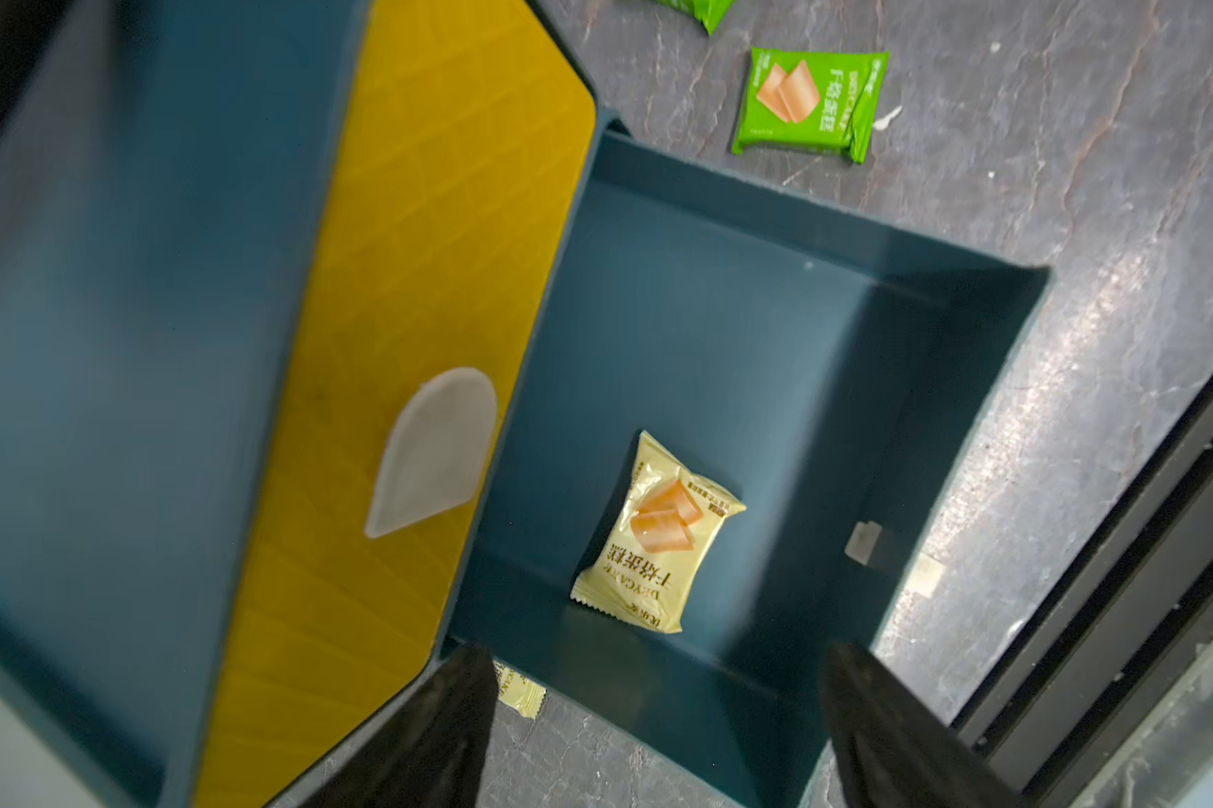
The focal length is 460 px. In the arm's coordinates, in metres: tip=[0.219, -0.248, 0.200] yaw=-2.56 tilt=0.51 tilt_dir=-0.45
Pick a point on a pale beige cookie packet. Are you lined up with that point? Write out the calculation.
Pale beige cookie packet: pixel (656, 536)
Spot straight below the gripper: (726, 517)
Error right in the picture: about -0.029 m
Error up in the picture: about -0.008 m
Picture right, in the arm's axes = (cos(yaw), sin(yaw)) = (cos(-2.56), sin(-2.56)) = (-0.836, -0.549)
Picture up, in the arm's axes = (-sin(yaw), cos(yaw)) = (0.549, -0.836)
Move = error right * picture right + error up * picture up = -0.029 * (-0.836, -0.549) + (-0.008) * (0.549, -0.836) = (0.020, 0.023) m
Goal = tip + move = (0.219, -0.248) + (0.020, 0.023) = (0.239, -0.225) m
Length of the move = sqrt(0.020^2 + 0.023^2) = 0.030 m
Lined up (within 0.02 m)? 0.030 >= 0.02, so no
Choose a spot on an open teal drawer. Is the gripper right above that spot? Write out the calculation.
Open teal drawer: pixel (788, 339)
Spot straight below the gripper: (726, 517)
Error right in the picture: about 0.026 m
Error up in the picture: about 0.072 m
Picture right, in the arm's axes = (cos(yaw), sin(yaw)) = (cos(-2.56), sin(-2.56)) = (-0.836, -0.549)
Picture up, in the arm's axes = (-sin(yaw), cos(yaw)) = (0.549, -0.836)
Move = error right * picture right + error up * picture up = 0.026 * (-0.836, -0.549) + 0.072 * (0.549, -0.836) = (0.018, -0.074) m
Goal = tip + move = (0.219, -0.248) + (0.018, -0.074) = (0.237, -0.322) m
Length of the move = sqrt(0.018^2 + (-0.074)^2) = 0.076 m
Lined up (within 0.02 m)? 0.076 >= 0.02, so no
